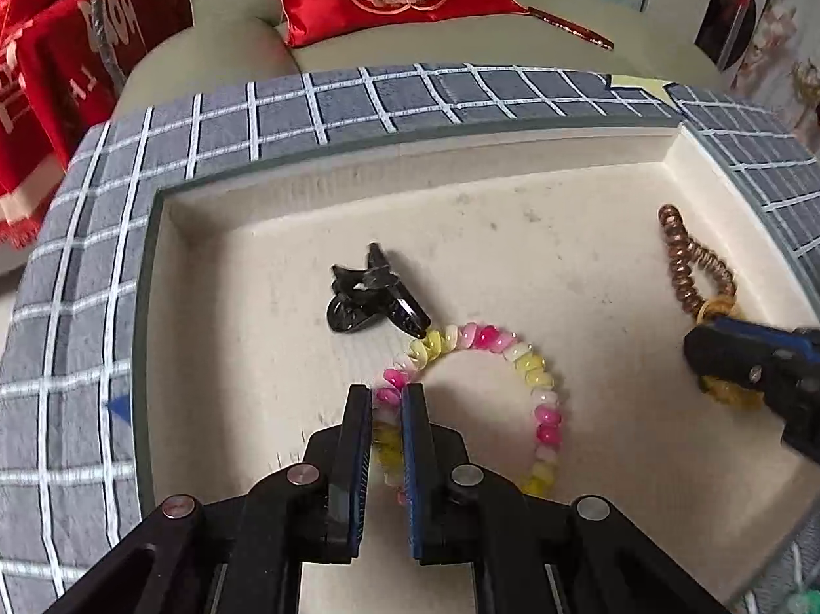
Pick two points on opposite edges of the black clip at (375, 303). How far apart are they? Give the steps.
Physical size ≈ 3.0 cm
Opposite edges: (335, 332), (404, 284)
Apparent size = √((404 − 335)² + (332 − 284)²) = 84 px
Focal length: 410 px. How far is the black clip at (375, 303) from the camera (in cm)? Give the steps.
Depth = focal length × physical size / apparent size = 410 × 3.0 / 84 = 14.6 cm
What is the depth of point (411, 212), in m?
0.178
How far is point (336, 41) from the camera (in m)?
0.519
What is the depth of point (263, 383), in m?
0.135
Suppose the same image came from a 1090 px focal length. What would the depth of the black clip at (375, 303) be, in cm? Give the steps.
Depth = focal length × physical size / apparent size = 1090 × 3.0 / 84 = 38.9 cm
